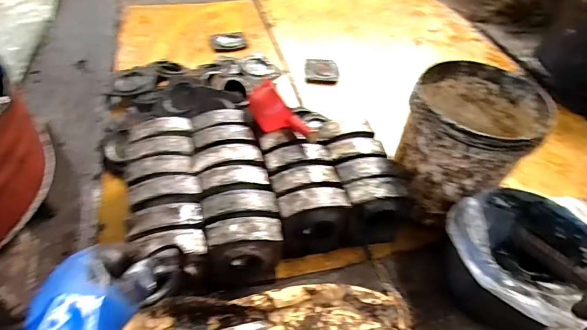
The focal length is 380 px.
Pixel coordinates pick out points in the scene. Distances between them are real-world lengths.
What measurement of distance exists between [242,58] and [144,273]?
115.3cm

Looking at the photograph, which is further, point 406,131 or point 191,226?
point 406,131

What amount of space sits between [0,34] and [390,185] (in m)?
1.501

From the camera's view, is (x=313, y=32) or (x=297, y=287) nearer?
(x=297, y=287)

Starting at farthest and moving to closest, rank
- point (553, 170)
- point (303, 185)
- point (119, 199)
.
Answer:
1. point (553, 170)
2. point (119, 199)
3. point (303, 185)

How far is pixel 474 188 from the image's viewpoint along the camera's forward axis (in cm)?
88.3

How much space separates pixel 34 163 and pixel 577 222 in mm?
1142

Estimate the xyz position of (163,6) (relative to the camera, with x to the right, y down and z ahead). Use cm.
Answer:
(-56.8, -69.5, 164.5)

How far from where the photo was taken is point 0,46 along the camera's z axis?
4.254ft

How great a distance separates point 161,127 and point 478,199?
30.45 inches

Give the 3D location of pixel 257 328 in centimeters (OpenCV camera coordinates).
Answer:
(-6.5, 29.2, 67.3)

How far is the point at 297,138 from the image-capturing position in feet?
3.182

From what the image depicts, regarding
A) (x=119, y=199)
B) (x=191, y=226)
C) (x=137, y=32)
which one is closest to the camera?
(x=191, y=226)

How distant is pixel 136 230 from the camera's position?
0.762 metres

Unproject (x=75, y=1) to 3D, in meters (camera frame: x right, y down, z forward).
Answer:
(-0.912, -0.684, 1.557)

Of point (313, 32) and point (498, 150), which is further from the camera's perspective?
point (313, 32)

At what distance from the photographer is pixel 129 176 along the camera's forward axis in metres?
0.873

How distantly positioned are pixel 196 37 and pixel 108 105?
1.593 feet

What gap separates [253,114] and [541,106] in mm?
689

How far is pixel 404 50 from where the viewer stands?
157.5 cm

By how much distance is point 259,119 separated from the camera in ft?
3.371

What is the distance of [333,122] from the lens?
1.025 m

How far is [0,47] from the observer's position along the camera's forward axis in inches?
50.92
